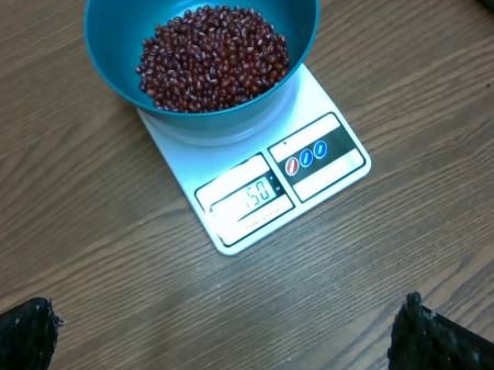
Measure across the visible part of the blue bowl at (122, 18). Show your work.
True span ≈ 15.1 cm
Edge pixels: (93, 62), (302, 62)
Span in pixels = 302 − 93 = 209 px
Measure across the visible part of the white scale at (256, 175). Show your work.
True span ≈ 15.2 cm
Edge pixels: (181, 186), (330, 99)
Span in pixels = √((330 − 181)² + (186 − 99)²) = 173 px
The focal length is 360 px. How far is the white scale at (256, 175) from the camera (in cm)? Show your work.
Distance from the camera = focal length × true span ÷ span in pixels = 360 × 15.2 ÷ 173 = 31.6 cm
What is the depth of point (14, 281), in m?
0.317
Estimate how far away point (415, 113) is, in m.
0.332
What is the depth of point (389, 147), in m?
0.325
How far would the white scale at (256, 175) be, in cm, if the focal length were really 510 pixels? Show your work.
Distance from the camera = focal length × true span ÷ span in pixels = 510 × 15.2 ÷ 173 = 44.8 cm
